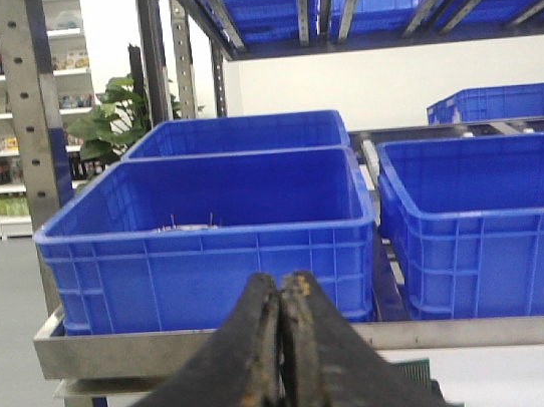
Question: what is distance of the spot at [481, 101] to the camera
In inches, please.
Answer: 67.4 in

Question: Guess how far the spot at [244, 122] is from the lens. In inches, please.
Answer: 43.4 in

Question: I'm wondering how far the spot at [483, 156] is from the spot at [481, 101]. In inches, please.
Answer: 39.6 in

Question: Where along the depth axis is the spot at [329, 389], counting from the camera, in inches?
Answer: 2.6 in

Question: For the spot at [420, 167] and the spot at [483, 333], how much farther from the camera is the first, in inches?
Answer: 9.0 in

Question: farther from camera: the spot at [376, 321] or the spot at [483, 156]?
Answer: the spot at [483, 156]

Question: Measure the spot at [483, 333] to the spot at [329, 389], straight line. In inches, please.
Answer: 23.8 in

